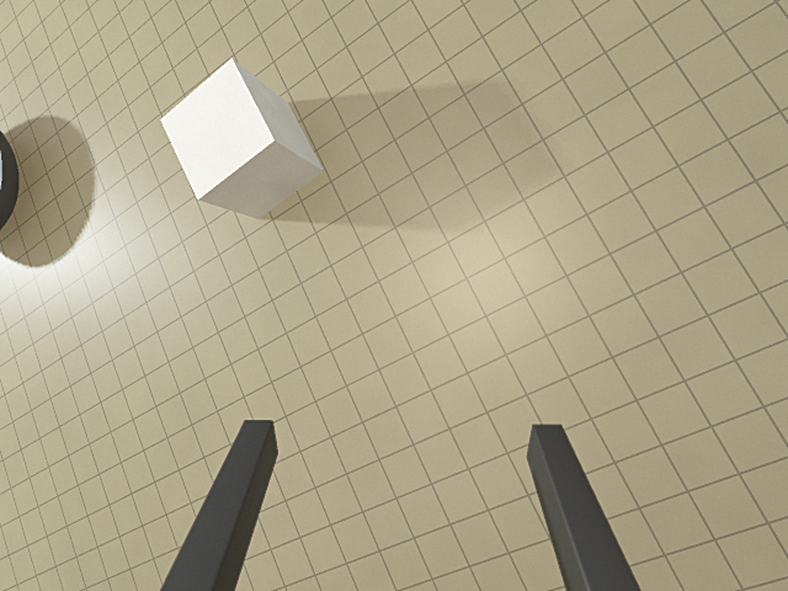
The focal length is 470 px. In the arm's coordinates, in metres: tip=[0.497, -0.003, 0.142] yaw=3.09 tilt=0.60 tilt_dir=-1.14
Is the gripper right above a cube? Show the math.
Cube: at (240, 143)
Spot straight below the gripper: (482, 373)
Offset right in the image ~ -0.112 m
Offset up in the image ~ 0.115 m
Image right, in the arm's axes = (cos(yaw), sin(yaw)) = (cos(3.09), sin(3.09)) = (-0.999, 0.052)
Image up, in the arm's axes = (-sin(yaw), cos(yaw)) = (-0.052, -0.999)
Move = offset right * image right + offset up * image up = -0.112 * (-0.999, 0.052) + 0.115 * (-0.052, -0.999) = (0.106, -0.121) m
New position = tip + move = (0.497, -0.003) + (0.106, -0.121) = (0.603, -0.124) m
Distance to move = sqrt(0.106**2 + (-0.121)**2) = 0.161 m
Lined up (within 0.02 m)? 0.161 >= 0.02, so no
